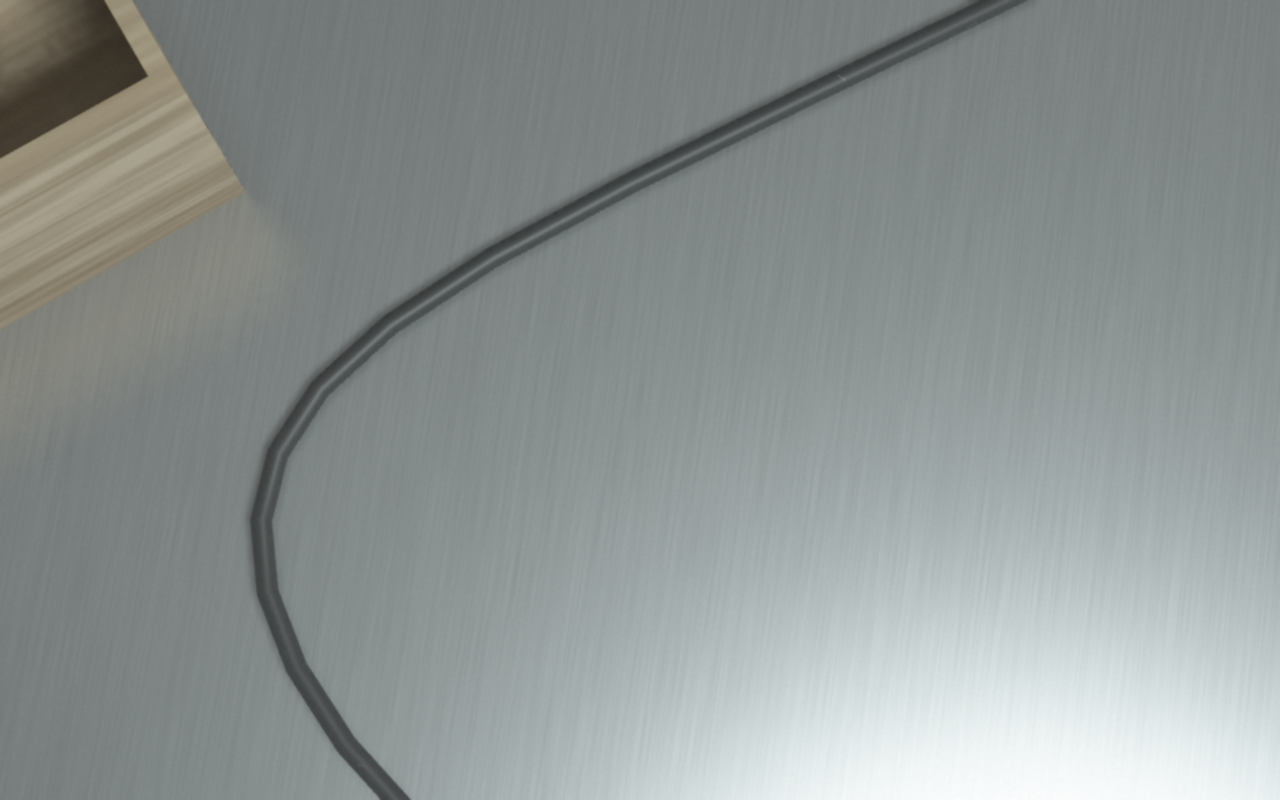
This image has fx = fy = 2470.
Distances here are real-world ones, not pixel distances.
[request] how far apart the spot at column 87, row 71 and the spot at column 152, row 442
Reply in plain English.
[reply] In the real scene, the spot at column 87, row 71 and the spot at column 152, row 442 are separated by 3.8 inches, point to point.
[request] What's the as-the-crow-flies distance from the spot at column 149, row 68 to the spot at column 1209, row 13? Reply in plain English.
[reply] As the crow flies, the spot at column 149, row 68 to the spot at column 1209, row 13 is 10.5 inches.
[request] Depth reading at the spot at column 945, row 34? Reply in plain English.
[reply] Looking through the camera, the spot at column 945, row 34 is about 24.3 inches away.
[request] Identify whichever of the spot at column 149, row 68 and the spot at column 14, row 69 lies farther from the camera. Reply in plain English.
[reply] From the camera's viewpoint, the farther of the spot at column 149, row 68 and the spot at column 14, row 69 is the spot at column 14, row 69.
